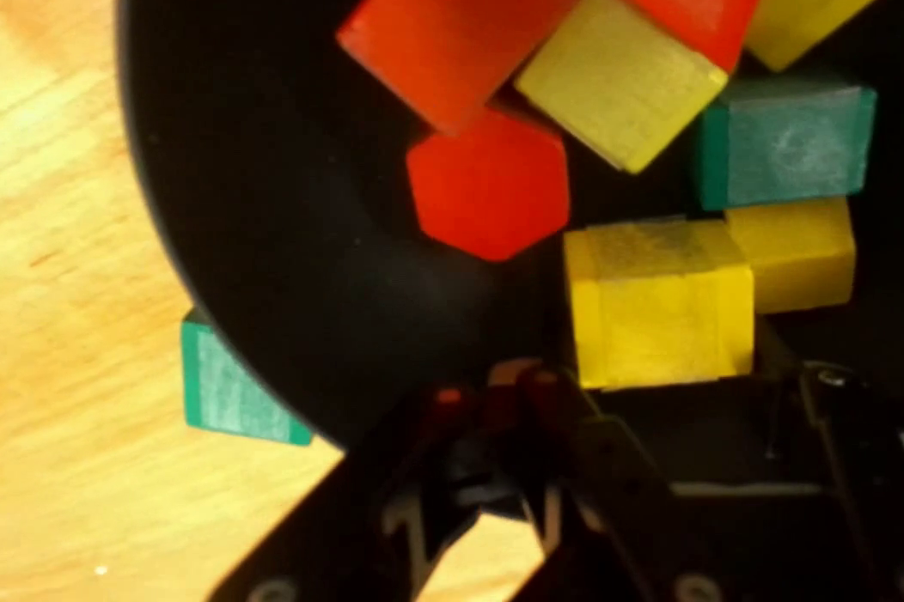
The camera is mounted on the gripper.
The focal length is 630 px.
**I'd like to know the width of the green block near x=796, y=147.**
0.038 meters

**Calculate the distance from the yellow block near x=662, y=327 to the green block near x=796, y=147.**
0.049 meters

